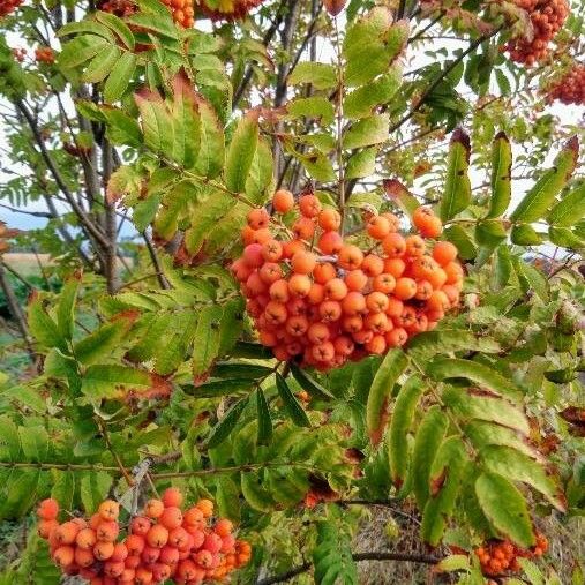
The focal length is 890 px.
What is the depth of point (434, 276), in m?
0.37
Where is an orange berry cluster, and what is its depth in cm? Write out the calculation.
Location: (342, 282)
Edges: (235, 277), (459, 286)
Apparent size = sqrt((459 - 235)^2 + (286 - 277)^2) = 224 px
Physical size: about 9.3 cm
Distance = focal length * physical size / apparent size = 890 * 9.3 / 224 = 37.0 cm
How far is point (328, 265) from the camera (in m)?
0.36
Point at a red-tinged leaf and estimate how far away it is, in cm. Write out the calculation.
Location: (400, 195)
Edges: (384, 179), (414, 210)
Apparent size = sqrt((414 - 384)^2 + (210 - 179)^2) = 43 px
Physical size: about 2.0 cm
Distance = focal length * physical size / apparent size = 890 * 2.0 / 43 = 41.4 cm
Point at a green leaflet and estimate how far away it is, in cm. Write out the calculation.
Location: (403, 428)
Edges: (397, 488), (412, 376)
Apparent size = sqrt((412 - 397)^2 + (488 - 376)^2) = 113 px
Physical size: about 4.7 cm
Distance = focal length * physical size / apparent size = 890 * 4.7 / 113 = 37.0 cm
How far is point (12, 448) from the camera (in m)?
0.45
